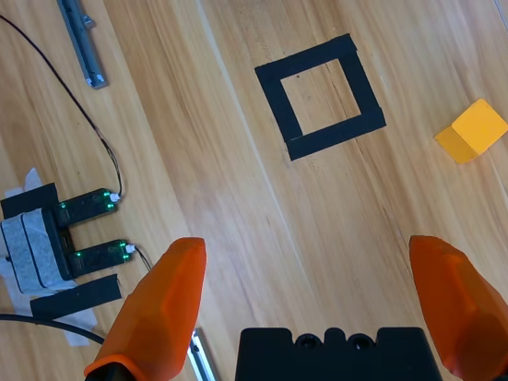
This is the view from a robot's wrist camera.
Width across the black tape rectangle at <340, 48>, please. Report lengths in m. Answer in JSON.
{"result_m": 0.101}
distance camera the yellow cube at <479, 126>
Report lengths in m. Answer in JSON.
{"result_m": 0.321}
